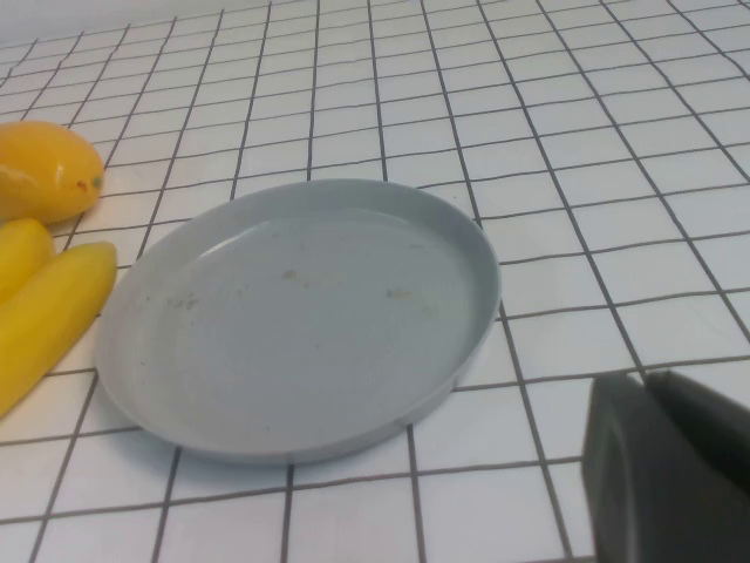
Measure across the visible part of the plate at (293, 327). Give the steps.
True size ≈ 18.9 cm
Edges: (98, 369), (498, 278)
Size in pixels = √((498 − 98)² + (369 − 278)²) = 410 px
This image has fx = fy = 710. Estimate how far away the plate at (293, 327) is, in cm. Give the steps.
Distance = focal length × true size ÷ size in pixels = 710 × 18.9 ÷ 410 = 32.7 cm
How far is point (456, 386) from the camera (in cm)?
31.0
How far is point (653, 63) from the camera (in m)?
0.528
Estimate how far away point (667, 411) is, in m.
0.100
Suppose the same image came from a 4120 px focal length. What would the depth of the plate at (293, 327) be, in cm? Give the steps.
Distance = focal length × true size ÷ size in pixels = 4120 × 18.9 ÷ 410 = 189.9 cm
